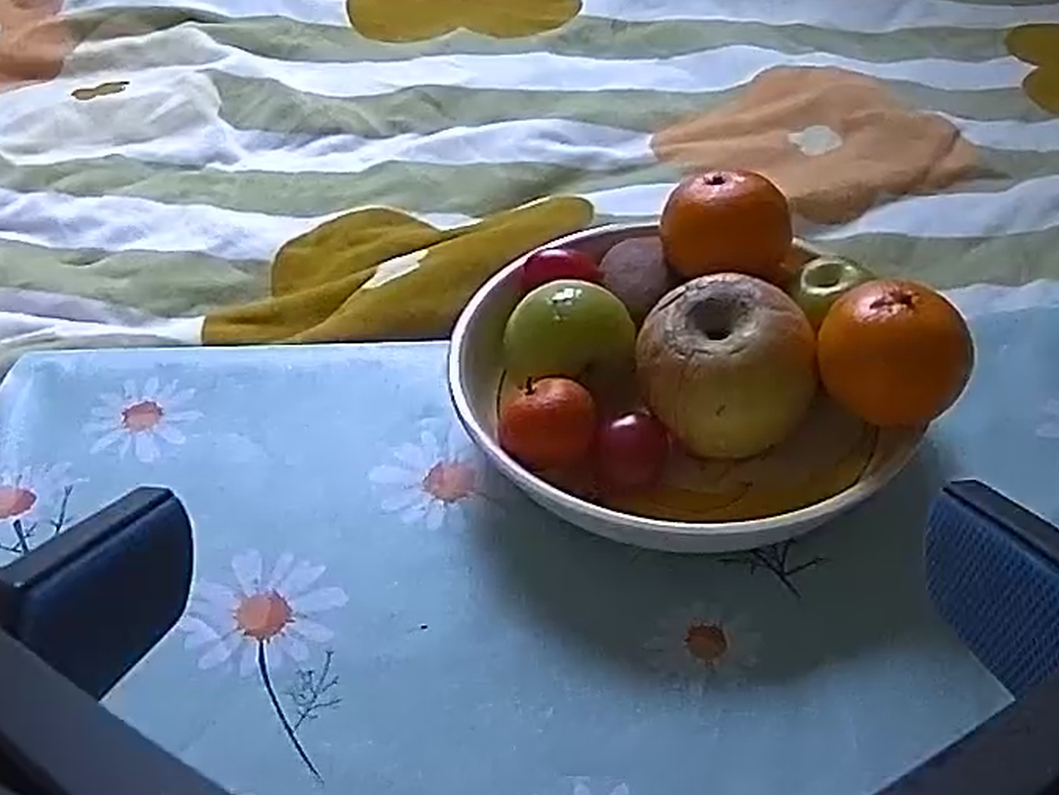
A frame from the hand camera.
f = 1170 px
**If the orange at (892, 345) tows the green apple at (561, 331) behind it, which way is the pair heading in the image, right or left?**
right

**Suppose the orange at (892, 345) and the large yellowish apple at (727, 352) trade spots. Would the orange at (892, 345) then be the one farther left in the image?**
yes

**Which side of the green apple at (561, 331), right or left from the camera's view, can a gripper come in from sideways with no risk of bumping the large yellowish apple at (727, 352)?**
left

